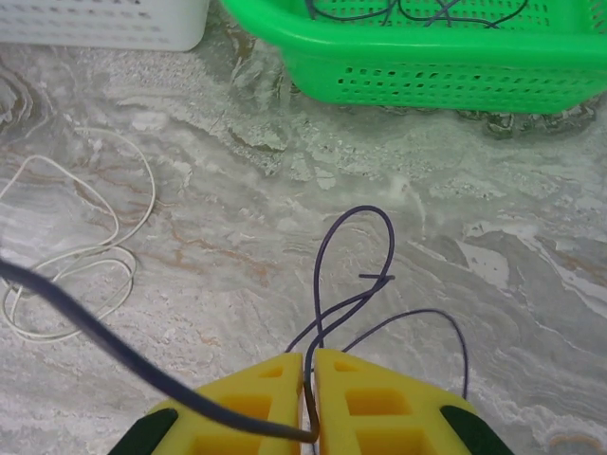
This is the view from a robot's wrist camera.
### sideways move needed to align with the green basket located at (542, 63)? Tell me briefly.
Maybe 9.6 cm to the right.

### Work out how far the gripper fingertips are from the white basket located at (125, 24). Tell me briefly.
Approximately 22.8 cm.

### How much does the wrist need to advance for the fingertips to be even with the green basket located at (542, 63)? Tell me briefly.
About 9.4 cm, forward only.

